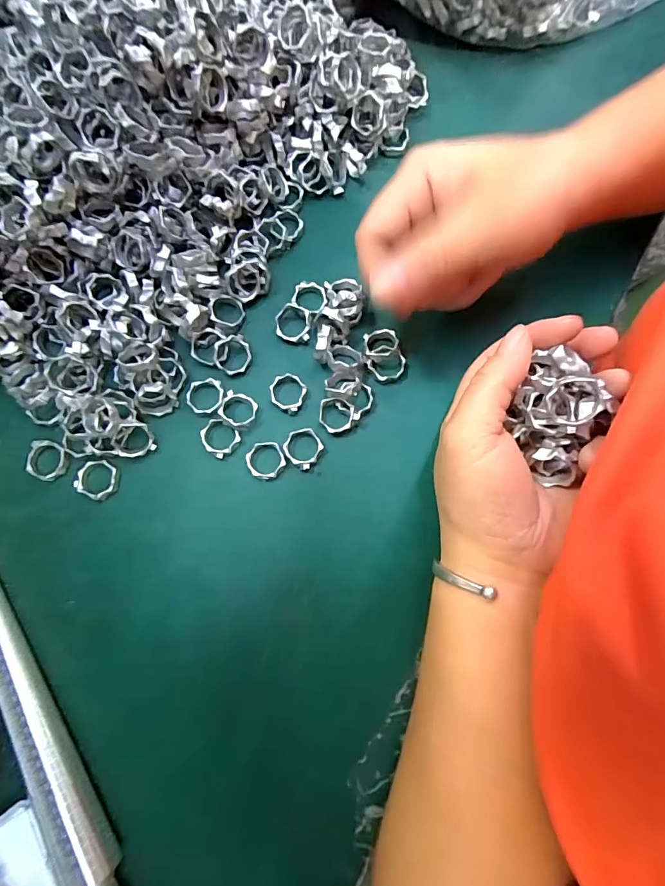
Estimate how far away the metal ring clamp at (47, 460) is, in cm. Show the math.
Opposite edges: (26, 461), (69, 461)
Actual span: about 2.4 cm
Span in pixels = 69 - 26 = 43 px
Focal length: about 420 px
Distance from the camera = focal length * actual span / span in pixels = 420 * 2.4 / 43 = 23.4 cm
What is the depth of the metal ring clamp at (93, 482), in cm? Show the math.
Opposite edges: (73, 480), (119, 480)
Actual span: about 2.5 cm
Span in pixels = 119 - 73 = 46 px
Distance from the camera = focal length * actual span / span in pixels = 420 * 2.5 / 46 = 22.8 cm
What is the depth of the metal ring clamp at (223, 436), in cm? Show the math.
Opposite edges: (202, 428), (235, 450)
Actual span: about 2.2 cm
Span in pixels = sqrt((235 - 202)^2 + (450 - 428)^2) = 40 px
Distance from the camera = focal length * actual span / span in pixels = 420 * 2.2 / 40 = 23.1 cm
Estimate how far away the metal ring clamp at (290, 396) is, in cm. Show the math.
Opposite edges: (289, 373), (289, 415)
Actual span: about 2.4 cm
Span in pixels = 415 - 373 = 42 px
Distance from the camera = focal length * actual span / span in pixels = 420 * 2.4 / 42 = 24.0 cm
